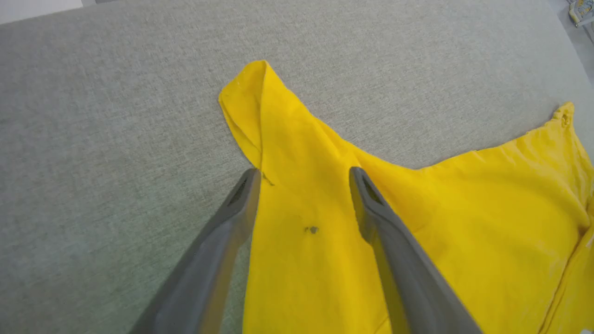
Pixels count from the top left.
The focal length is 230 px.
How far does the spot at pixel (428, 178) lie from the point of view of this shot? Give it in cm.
It's about 15.8 centimeters away.
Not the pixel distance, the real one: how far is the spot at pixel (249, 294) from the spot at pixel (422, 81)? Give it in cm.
19.2 centimeters
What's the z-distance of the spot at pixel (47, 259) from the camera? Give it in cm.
That's 8.7 centimeters.
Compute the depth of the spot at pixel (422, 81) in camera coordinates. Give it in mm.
Depth: 179 millimeters.
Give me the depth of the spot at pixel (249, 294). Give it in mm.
It's about 109 millimeters away.
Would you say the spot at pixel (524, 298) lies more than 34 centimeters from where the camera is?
no
